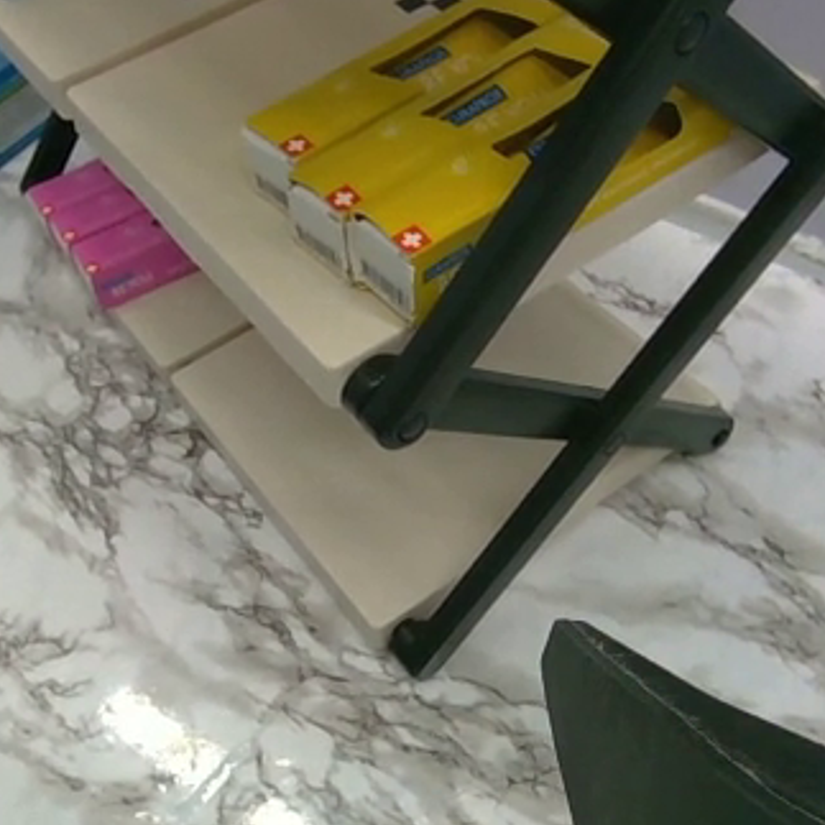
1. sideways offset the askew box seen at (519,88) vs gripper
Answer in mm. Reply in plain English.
The lateral shift required before the jaws line up with the askew box seen at (519,88) is 96 millimetres to the right.
